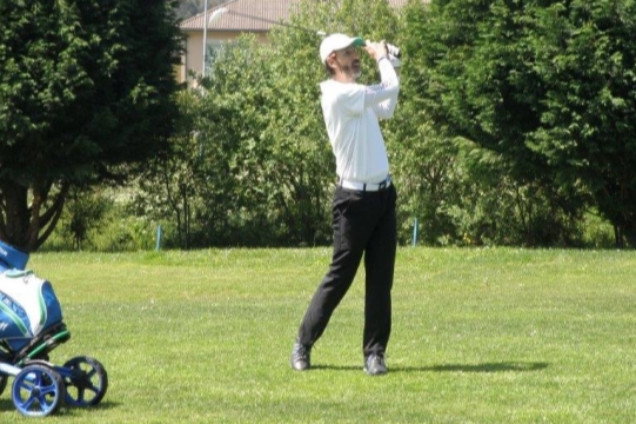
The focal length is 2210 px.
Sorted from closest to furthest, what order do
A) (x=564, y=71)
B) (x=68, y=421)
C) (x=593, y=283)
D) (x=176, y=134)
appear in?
(x=68, y=421) → (x=593, y=283) → (x=564, y=71) → (x=176, y=134)

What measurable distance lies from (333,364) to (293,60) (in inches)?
1550

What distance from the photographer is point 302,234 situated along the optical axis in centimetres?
5362

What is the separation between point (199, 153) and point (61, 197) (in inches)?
193

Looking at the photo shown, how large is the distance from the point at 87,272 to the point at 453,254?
6.41 m

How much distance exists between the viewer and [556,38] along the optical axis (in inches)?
1554

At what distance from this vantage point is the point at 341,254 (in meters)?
15.5

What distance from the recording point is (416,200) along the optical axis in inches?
1970

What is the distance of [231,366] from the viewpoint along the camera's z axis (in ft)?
54.2

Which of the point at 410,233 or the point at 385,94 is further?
the point at 410,233

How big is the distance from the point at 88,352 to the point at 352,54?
14.3 feet

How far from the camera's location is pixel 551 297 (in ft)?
91.0

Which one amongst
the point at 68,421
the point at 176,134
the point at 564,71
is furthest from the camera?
the point at 176,134

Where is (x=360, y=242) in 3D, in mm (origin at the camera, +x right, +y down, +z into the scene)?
(296, 209, 15419)

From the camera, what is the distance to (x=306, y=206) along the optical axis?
176 ft

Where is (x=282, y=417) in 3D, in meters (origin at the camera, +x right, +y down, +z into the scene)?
(-0.21, 1.22, 13.14)

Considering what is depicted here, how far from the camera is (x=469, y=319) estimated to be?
22.3 metres

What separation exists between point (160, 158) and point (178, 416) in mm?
37215

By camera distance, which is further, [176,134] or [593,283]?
[176,134]

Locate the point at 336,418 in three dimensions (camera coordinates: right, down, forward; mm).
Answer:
(111, 1219, 13053)

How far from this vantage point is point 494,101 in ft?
135

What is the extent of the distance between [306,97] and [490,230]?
6781 millimetres

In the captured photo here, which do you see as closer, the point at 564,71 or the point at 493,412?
the point at 493,412
